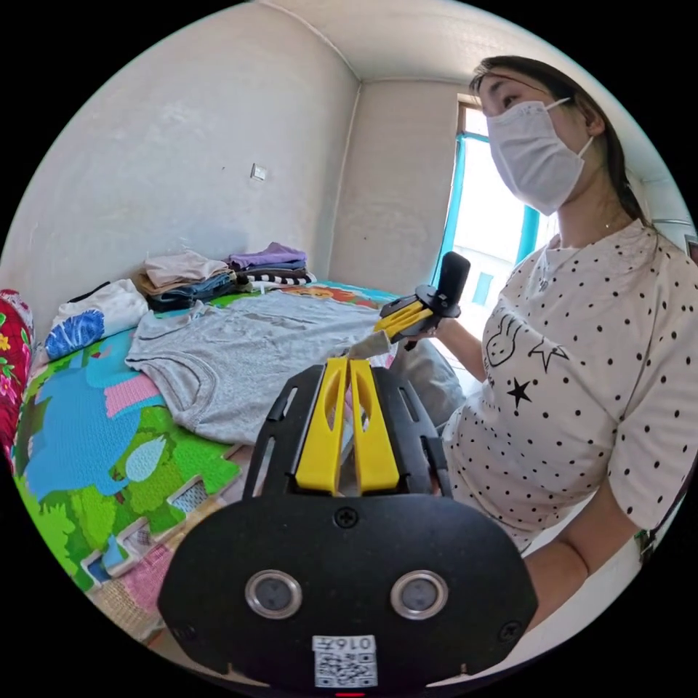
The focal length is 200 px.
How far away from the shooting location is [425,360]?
63.9cm

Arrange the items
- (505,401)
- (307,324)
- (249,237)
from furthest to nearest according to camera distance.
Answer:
(249,237) → (307,324) → (505,401)

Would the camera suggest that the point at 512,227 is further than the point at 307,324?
Yes

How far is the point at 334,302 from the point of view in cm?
75.3

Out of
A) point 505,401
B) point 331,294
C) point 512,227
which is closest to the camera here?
point 505,401

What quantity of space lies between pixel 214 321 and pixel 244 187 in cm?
108.0

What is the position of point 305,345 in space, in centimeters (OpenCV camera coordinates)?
(-9.7, -2.0, 41.9)

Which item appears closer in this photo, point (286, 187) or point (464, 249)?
point (286, 187)

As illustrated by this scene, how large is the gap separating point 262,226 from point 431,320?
4.773 ft

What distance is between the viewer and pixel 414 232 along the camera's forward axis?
1.711 m

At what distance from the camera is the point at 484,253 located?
1695 millimetres

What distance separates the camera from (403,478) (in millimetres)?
61

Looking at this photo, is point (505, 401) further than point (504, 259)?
No

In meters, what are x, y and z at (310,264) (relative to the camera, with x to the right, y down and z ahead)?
(-0.412, -0.890, 1.867)

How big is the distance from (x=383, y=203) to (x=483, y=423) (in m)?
2.171

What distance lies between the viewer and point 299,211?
145.4 centimetres

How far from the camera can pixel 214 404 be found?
9.50 inches

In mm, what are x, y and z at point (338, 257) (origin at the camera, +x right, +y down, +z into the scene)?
(-150, -1062, 2084)

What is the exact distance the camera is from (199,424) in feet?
0.696

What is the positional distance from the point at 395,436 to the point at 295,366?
29.3cm

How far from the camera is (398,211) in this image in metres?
1.689

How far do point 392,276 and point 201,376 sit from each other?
195.7 centimetres

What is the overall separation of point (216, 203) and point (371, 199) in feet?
4.999
